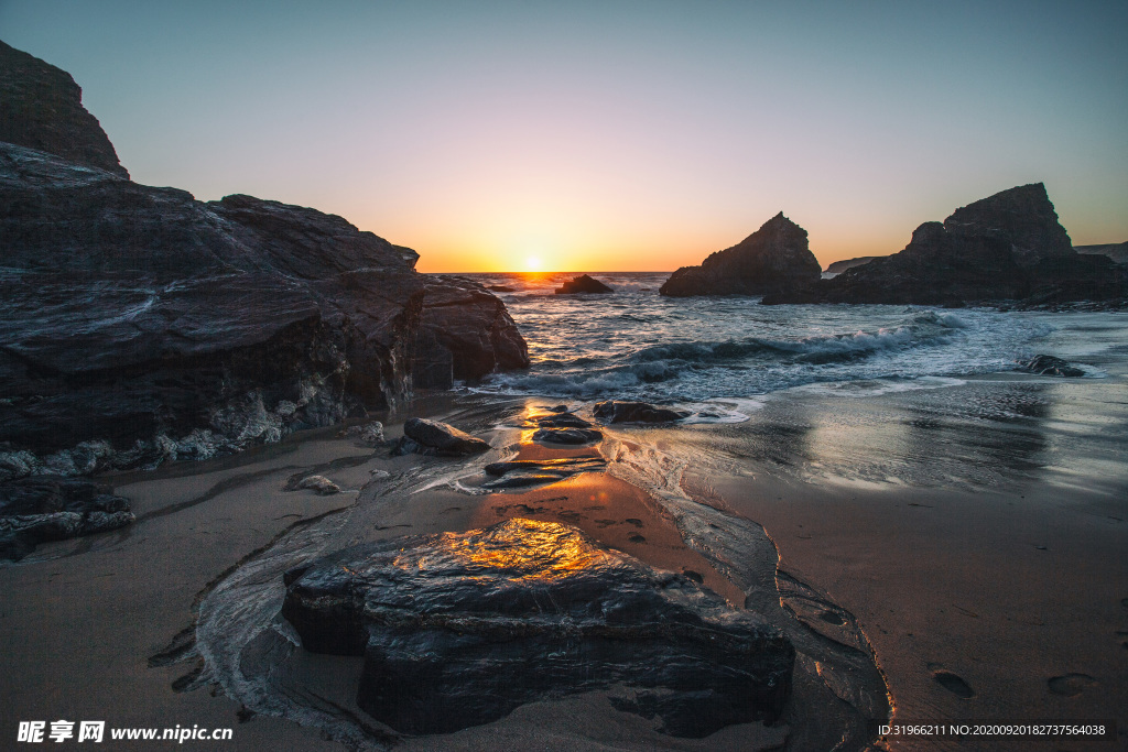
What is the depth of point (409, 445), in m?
4.152
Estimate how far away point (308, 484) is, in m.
3.254
